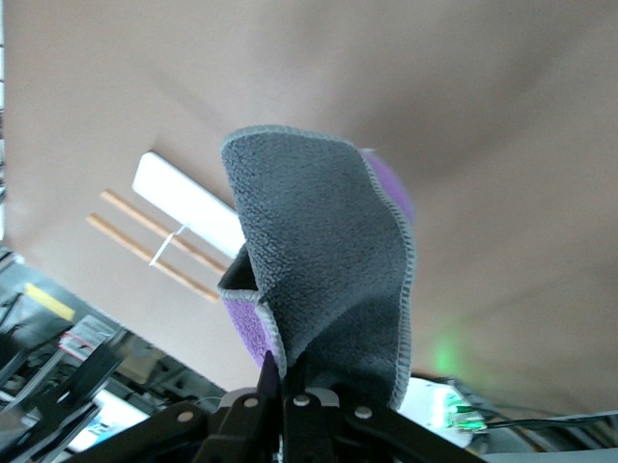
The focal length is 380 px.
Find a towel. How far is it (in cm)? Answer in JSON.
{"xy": [316, 285], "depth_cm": 14.3}
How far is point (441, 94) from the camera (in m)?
0.41
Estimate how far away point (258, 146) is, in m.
0.15
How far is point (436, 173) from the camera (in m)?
0.47
